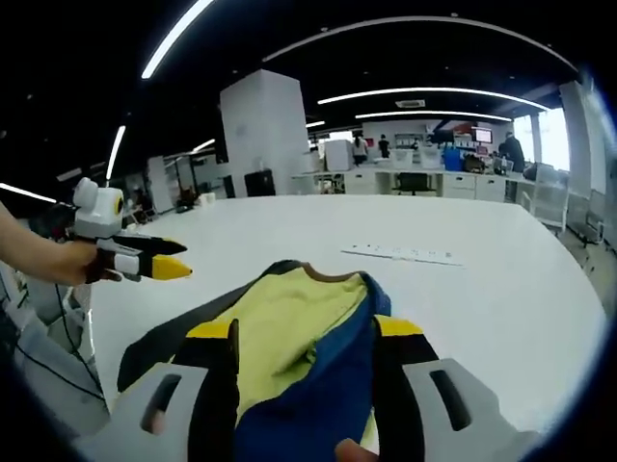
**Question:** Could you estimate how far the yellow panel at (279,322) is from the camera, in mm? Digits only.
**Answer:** 275

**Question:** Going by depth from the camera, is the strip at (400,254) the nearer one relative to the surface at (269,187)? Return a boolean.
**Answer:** True

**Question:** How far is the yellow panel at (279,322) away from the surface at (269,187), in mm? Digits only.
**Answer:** 2695

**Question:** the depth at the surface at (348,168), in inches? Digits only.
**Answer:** 93.8

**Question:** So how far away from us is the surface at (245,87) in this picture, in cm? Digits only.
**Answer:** 254.5

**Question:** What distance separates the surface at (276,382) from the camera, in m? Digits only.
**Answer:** 0.181

